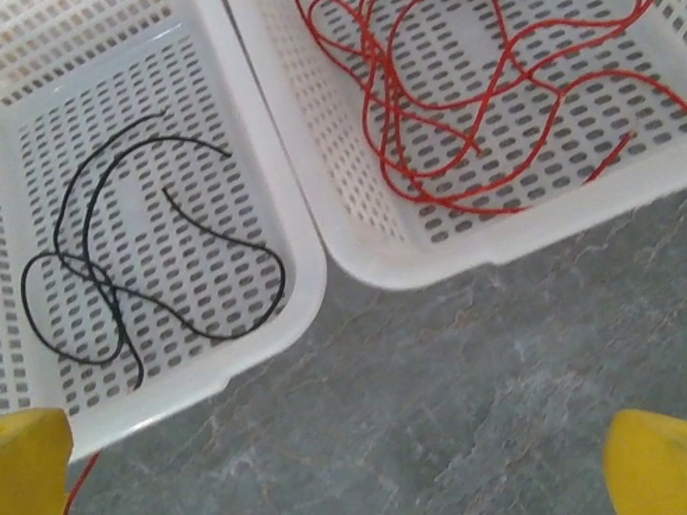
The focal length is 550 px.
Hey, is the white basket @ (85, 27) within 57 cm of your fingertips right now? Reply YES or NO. YES.
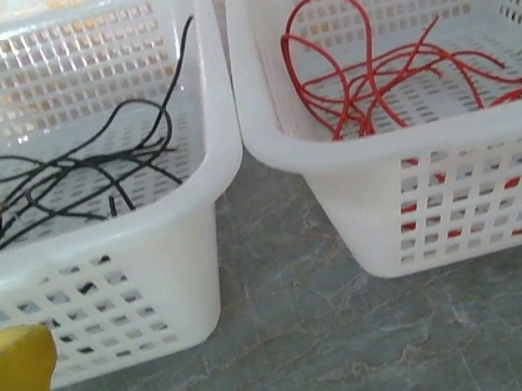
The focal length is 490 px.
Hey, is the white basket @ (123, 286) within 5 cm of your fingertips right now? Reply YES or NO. NO.
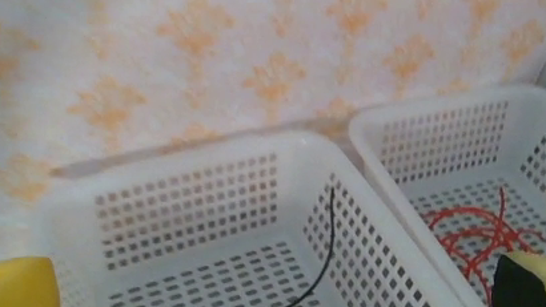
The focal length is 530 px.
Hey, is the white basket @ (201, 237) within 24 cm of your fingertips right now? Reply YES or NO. NO.
